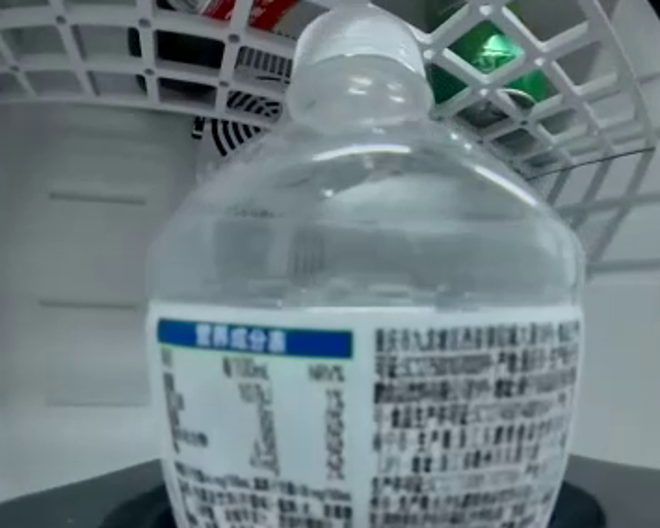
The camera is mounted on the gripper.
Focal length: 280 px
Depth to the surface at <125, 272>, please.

0.133 m

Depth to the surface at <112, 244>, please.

0.130 m

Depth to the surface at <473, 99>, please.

0.117 m

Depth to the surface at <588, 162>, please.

0.141 m

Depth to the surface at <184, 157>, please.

0.150 m

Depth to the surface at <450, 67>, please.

0.101 m

